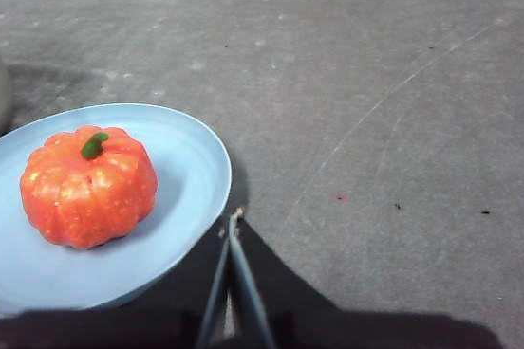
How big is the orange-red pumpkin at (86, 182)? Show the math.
True size ≈ 7.5 cm
Endpoints: (67, 132), (108, 240)
Size in the image = √((108 - 67)² + (240 - 132)²) = 116 px
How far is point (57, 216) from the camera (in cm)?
24.0
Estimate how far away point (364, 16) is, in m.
0.540
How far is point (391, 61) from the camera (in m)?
0.442
